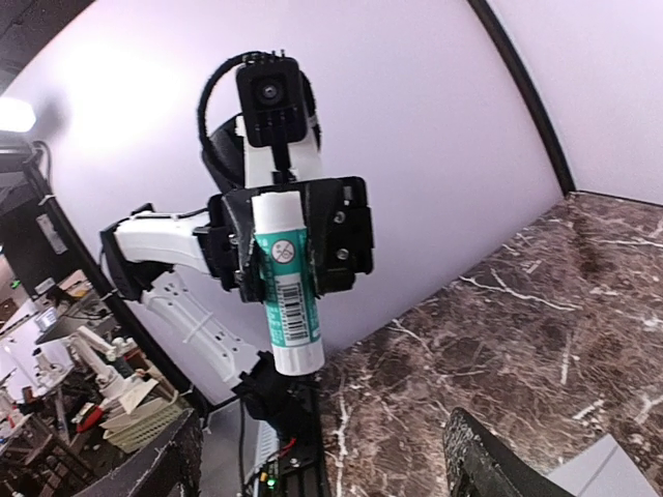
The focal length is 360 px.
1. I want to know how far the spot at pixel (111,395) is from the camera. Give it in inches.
42.2
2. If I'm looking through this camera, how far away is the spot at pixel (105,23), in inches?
21.2
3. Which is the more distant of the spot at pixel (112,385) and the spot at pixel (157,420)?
spot at pixel (112,385)
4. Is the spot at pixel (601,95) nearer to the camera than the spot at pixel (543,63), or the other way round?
spot at pixel (601,95)
